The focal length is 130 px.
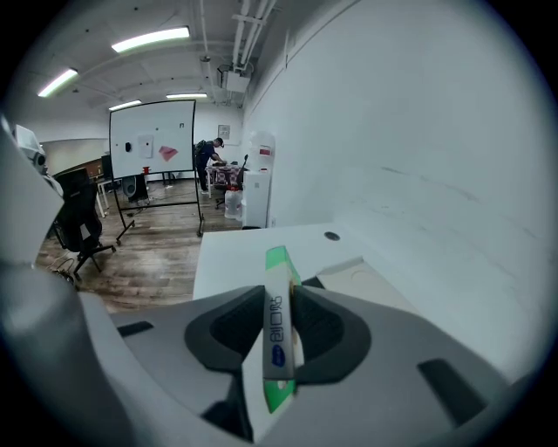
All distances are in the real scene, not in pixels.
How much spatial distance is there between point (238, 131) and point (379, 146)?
4801mm

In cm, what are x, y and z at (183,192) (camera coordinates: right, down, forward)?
(-251.2, -81.8, 299.1)

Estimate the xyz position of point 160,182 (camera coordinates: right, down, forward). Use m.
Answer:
(-4.334, -1.525, 3.768)

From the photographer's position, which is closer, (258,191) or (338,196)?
(338,196)

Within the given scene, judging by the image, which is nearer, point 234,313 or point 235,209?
point 234,313

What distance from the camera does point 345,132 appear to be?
500mm

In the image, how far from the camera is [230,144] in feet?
13.061

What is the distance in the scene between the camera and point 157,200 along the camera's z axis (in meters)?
2.410

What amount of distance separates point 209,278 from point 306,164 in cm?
83.1

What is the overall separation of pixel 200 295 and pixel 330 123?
34.49 inches

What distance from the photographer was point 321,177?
2.288 feet

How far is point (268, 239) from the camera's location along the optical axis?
437 mm

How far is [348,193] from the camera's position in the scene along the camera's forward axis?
0.538 metres

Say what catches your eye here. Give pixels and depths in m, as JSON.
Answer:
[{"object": "small package", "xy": [277, 336], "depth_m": 0.074}]

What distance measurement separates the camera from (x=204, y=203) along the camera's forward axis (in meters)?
2.555

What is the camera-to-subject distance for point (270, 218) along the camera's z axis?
5.094 ft

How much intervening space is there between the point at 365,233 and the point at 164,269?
1.620 metres
